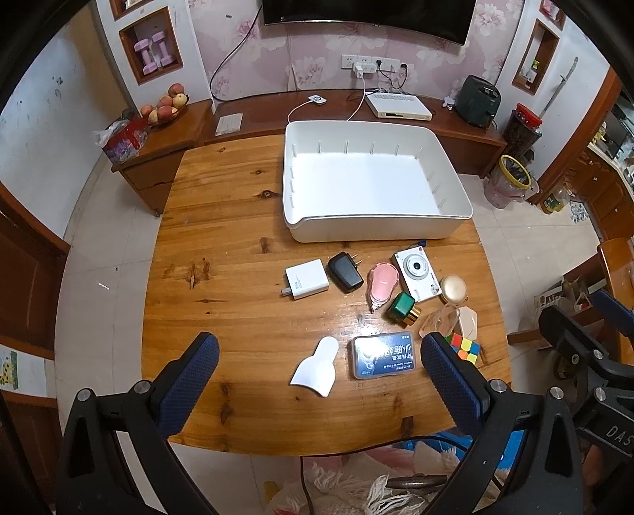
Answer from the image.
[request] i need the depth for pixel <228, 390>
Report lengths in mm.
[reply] Around 303 mm
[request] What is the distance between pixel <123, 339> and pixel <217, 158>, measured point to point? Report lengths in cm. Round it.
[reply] Around 109 cm
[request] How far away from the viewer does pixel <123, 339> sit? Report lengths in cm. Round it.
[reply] Around 92 cm
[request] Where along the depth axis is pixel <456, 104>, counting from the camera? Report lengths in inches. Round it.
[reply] Around 42 in
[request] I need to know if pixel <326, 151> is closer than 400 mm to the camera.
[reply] No
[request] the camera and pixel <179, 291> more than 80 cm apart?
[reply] No
